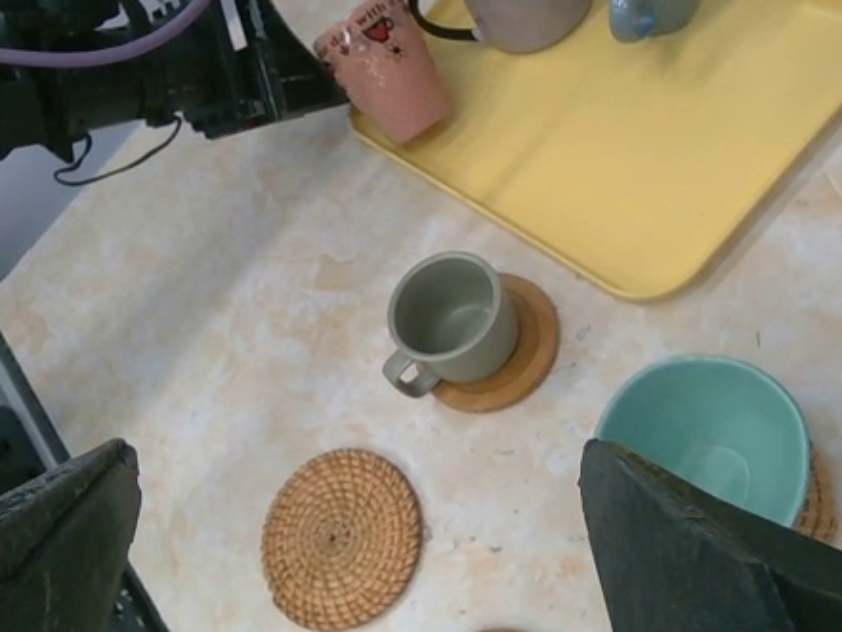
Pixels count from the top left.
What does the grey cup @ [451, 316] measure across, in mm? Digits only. 67
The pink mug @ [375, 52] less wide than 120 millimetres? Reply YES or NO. YES
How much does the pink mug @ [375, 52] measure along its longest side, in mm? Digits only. 87
